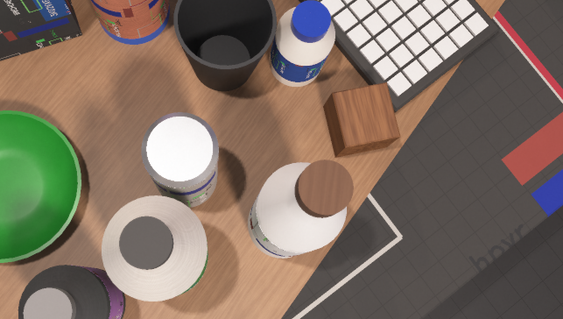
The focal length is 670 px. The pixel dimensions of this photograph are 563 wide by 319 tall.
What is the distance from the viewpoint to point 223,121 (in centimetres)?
59.9

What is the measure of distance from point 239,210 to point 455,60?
0.240 meters

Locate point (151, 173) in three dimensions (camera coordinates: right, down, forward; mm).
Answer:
(-88, 9, 453)

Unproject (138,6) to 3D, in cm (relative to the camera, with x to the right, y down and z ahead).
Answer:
(-11.3, -12.1, 52.7)

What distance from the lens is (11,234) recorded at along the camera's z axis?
0.557 m

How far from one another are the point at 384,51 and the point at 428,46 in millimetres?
41

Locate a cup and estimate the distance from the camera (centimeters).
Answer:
[224, 28], 59.7 centimeters

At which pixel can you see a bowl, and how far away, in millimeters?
(2, 187), 565 millimeters

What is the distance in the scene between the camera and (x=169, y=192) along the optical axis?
0.488m

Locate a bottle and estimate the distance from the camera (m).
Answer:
(70,308), 0.419 m

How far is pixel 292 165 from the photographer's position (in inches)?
17.80

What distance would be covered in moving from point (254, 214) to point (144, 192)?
0.133 metres

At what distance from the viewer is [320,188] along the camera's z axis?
0.361 meters

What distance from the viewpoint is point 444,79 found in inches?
24.71

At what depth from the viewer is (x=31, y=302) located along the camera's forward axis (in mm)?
417

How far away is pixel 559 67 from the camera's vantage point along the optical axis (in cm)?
64.2
